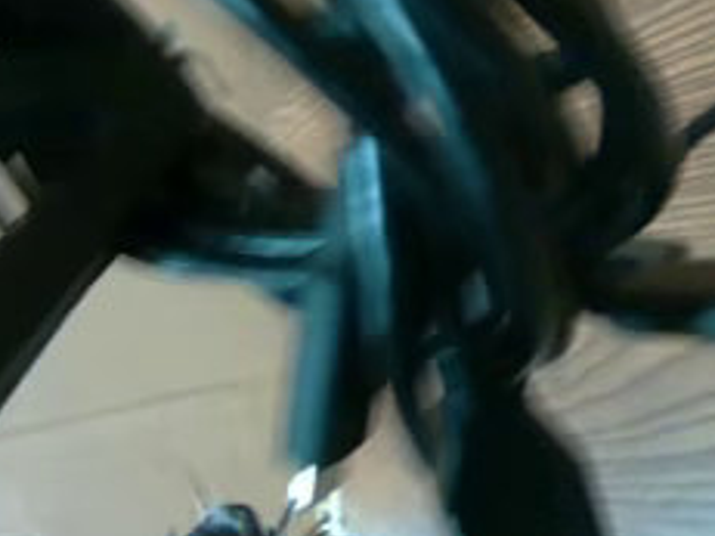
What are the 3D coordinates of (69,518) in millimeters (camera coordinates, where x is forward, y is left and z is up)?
(848, 219, -194)

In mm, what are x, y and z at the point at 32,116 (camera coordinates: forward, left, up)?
(146, 44, 21)

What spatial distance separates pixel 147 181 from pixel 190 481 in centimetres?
76.2

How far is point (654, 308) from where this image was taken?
0.381 ft

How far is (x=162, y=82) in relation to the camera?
0.156 m

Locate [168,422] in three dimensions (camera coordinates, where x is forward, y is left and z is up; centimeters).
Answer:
(88.0, 15.0, -12.6)

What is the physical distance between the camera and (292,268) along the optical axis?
0.149 metres

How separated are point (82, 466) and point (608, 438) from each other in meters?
0.567

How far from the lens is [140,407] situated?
2.867ft

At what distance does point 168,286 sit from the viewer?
891mm

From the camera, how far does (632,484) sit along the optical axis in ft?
1.232

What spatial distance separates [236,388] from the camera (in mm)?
901

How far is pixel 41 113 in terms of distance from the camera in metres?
0.146

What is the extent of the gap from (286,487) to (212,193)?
74.7 cm

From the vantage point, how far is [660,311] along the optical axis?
0.380 feet
